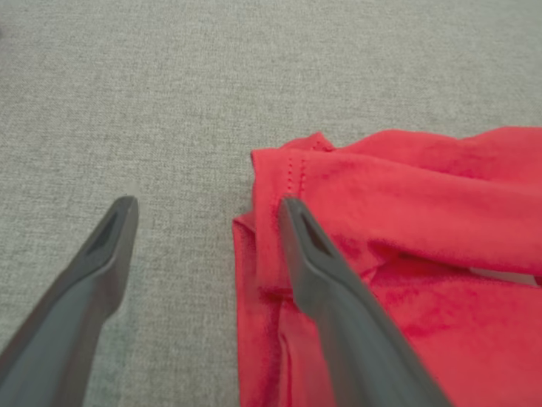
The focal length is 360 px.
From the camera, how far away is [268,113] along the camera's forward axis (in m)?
0.171

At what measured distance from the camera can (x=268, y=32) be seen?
21.4cm

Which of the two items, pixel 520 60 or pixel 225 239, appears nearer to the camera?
pixel 225 239

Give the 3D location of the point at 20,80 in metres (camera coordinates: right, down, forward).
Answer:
(-0.127, -0.063, 0.161)

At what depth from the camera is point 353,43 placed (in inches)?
8.61

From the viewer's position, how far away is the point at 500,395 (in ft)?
0.386

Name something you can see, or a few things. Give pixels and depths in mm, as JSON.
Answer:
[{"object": "red hem", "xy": [273, 181], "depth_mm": 118}]

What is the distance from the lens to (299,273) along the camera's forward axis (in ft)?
0.292

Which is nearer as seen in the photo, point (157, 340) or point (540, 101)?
point (157, 340)

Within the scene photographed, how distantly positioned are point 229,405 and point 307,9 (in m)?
0.231

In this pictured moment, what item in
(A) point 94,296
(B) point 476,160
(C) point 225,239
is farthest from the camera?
(B) point 476,160

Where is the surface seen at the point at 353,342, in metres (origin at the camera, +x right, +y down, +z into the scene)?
(0.015, 0.026, 0.072)

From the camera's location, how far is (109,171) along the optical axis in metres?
0.138

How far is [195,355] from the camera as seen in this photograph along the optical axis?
0.110 meters

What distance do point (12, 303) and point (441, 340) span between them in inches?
5.42

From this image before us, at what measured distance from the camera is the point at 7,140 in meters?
0.138

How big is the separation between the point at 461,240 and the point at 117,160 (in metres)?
0.128

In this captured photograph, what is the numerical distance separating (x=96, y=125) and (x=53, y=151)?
22mm
